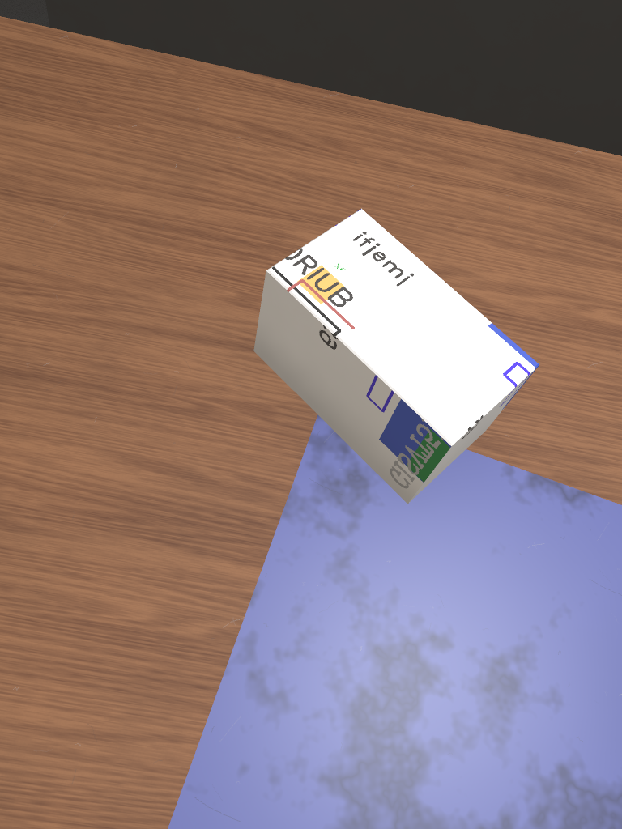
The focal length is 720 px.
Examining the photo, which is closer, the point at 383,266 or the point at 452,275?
the point at 383,266

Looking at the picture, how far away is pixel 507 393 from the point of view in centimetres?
33.7

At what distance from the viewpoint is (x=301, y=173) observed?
0.48 m

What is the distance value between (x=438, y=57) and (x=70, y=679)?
635mm

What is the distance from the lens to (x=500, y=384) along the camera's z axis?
338 mm

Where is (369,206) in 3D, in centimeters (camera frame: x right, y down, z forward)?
(3.9, -13.8, 48.0)

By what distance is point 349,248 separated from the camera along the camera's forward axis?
36.2 centimetres

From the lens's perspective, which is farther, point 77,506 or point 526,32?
point 526,32

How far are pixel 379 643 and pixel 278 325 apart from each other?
165mm

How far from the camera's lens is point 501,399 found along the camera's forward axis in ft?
1.10

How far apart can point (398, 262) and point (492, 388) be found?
81 mm

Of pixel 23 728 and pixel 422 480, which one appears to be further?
pixel 422 480

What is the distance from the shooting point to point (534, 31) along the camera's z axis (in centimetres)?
65.9

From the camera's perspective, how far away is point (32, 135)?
0.46m

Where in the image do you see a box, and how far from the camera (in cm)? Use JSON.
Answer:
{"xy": [385, 351], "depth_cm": 33.7}

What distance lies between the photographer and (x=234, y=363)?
408mm

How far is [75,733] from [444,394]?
21.9cm

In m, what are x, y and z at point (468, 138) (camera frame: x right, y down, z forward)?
(0.114, -0.201, 0.526)
